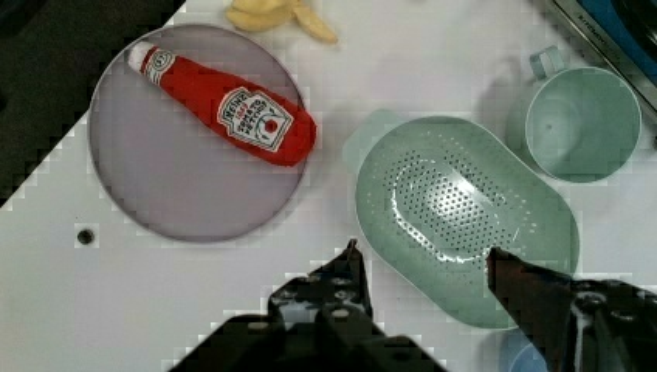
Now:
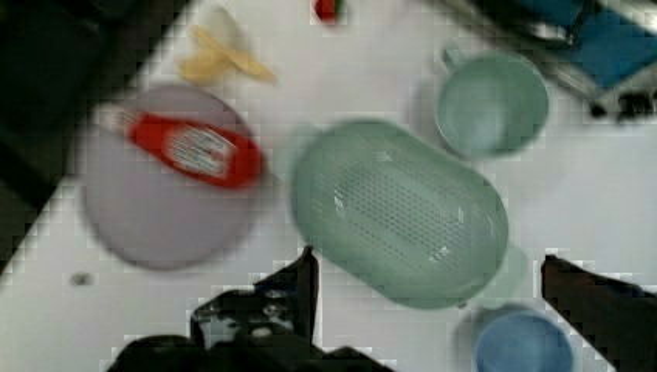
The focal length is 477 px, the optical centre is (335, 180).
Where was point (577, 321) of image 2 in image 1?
on the gripper
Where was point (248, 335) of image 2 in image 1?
on the gripper
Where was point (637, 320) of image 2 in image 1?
on the gripper
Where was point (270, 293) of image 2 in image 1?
on the gripper
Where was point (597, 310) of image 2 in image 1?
on the gripper
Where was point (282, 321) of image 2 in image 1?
on the gripper
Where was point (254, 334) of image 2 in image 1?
on the gripper
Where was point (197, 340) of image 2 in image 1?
on the gripper
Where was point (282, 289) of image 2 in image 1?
on the gripper
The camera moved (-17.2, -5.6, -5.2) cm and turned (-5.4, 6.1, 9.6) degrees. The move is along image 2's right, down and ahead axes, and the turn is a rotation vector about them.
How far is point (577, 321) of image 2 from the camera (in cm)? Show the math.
Same point in image 1: it moves with the camera, so can't triangulate
Depth ≈ 15.1 cm
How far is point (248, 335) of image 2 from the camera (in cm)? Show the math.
Same point in image 1: it moves with the camera, so can't triangulate
Depth ≈ 10.0 cm
